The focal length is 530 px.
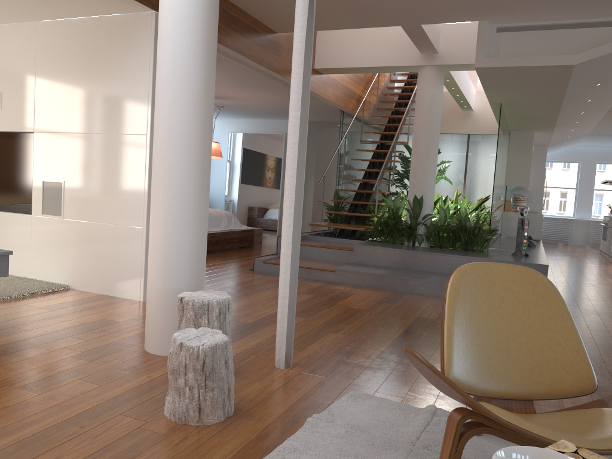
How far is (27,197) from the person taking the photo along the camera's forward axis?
15.7ft

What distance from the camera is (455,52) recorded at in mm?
6291

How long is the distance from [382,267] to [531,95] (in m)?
2.72

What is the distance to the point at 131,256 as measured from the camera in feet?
14.0

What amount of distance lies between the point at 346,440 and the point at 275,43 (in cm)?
483

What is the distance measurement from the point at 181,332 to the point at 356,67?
5.28m

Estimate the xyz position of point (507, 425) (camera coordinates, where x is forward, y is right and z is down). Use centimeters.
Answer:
(139, 53, 51)

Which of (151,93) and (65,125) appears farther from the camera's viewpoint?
(65,125)

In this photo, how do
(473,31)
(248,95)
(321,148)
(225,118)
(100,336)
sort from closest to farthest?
1. (100,336)
2. (473,31)
3. (248,95)
4. (225,118)
5. (321,148)

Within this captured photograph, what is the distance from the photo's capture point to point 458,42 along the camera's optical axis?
627 cm

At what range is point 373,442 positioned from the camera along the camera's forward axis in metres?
2.08

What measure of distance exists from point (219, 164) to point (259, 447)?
9.80m

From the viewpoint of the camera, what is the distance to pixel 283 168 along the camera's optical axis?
1071cm

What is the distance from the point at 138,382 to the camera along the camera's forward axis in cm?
256

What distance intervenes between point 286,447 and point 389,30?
5.75 metres

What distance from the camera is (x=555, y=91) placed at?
235 inches

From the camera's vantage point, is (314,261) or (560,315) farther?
(314,261)

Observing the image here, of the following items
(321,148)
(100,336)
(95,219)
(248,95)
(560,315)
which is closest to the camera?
(560,315)

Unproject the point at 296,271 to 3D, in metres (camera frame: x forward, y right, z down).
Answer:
(2.92, -0.05, 0.23)

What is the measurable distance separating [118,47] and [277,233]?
677 centimetres

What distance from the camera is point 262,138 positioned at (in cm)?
1085

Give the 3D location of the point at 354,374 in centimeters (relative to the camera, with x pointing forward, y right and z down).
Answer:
(287, 26, 78)

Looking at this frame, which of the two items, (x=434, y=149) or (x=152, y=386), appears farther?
(x=434, y=149)
